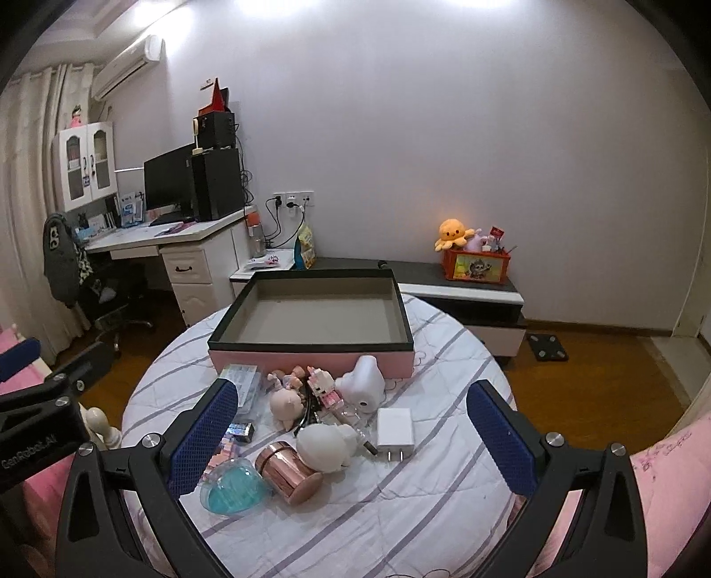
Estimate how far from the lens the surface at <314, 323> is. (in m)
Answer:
0.47 m
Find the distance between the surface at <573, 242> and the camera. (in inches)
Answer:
49 in
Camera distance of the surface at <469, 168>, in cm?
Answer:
120 cm
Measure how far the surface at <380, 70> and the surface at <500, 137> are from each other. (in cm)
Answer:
71 cm
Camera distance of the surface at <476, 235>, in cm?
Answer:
122 cm
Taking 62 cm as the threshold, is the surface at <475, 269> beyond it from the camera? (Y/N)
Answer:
Y
